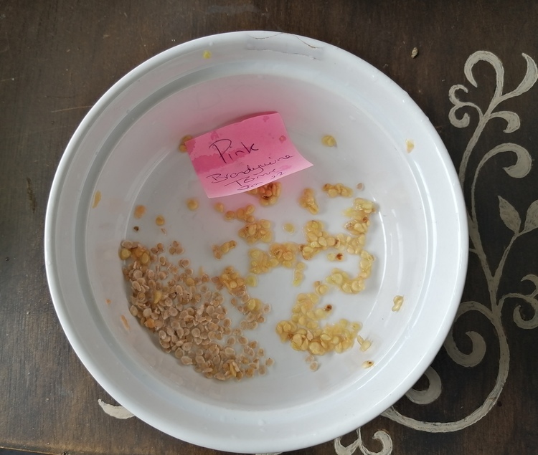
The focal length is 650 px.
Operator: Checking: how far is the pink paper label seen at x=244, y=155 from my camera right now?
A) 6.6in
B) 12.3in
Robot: B
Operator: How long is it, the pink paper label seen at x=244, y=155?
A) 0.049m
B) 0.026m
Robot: A
